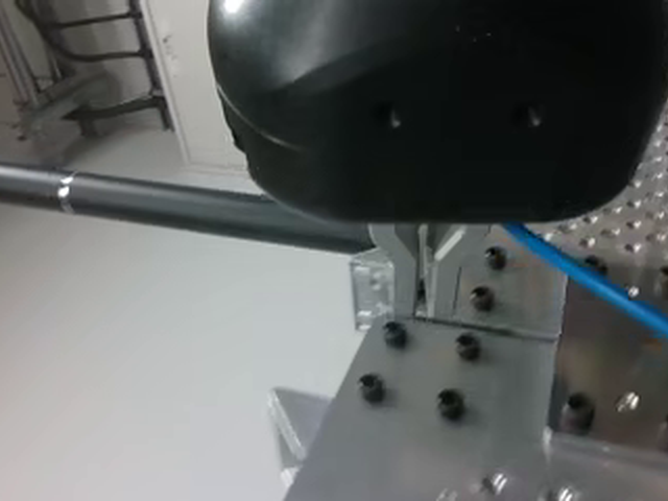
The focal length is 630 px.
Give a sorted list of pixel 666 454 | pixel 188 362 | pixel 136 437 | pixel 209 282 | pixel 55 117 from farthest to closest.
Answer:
pixel 55 117, pixel 209 282, pixel 188 362, pixel 136 437, pixel 666 454

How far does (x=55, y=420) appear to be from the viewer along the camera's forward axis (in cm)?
120.0

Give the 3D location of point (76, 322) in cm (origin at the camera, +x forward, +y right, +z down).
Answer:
(140.8, -55.3, 15.6)

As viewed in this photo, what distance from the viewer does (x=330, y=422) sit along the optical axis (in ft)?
0.733

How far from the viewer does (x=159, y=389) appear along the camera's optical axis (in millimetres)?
1226

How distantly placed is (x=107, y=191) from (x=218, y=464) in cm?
75.6

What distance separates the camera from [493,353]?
0.242m

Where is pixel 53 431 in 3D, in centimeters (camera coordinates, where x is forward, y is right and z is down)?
(118.1, -50.7, 32.8)

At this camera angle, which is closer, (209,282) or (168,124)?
(209,282)

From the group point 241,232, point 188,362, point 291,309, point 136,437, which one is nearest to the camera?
point 241,232

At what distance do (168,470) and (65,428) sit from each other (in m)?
0.232

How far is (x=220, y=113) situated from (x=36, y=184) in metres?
1.302

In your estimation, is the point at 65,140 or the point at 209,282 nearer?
the point at 209,282

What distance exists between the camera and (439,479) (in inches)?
7.89

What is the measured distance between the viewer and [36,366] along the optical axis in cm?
131.3

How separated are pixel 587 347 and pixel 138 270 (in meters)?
1.415

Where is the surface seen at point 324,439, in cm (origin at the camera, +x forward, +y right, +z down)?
(21.8, -0.3, 6.5)

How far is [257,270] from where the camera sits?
1493 millimetres

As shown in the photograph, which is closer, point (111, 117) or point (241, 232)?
point (241, 232)

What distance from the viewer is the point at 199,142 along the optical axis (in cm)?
180.0

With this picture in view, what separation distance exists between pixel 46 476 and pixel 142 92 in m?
1.286

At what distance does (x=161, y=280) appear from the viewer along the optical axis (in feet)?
4.907

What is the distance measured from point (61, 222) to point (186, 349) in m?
0.668
